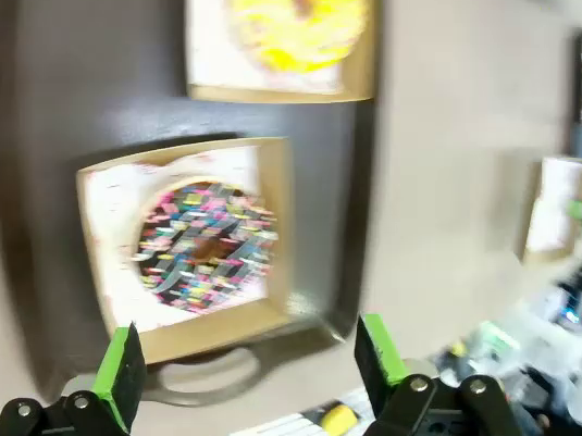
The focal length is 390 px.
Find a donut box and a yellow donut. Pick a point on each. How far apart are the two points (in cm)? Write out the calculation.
Donut box: pixel (186, 223), depth ≈ 24.1 cm
Yellow donut: pixel (298, 5), depth ≈ 23.9 cm
Difference across the image ≈ 16.2 cm
Depth difference = 24.1 - 23.9 = 0.2 cm
Distance = √(difference across the image² + depth difference²) = √(16.2² + 0.2²) = 16.2 cm
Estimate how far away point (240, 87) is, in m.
0.26
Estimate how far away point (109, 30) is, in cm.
23.1
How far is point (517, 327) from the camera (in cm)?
75.5
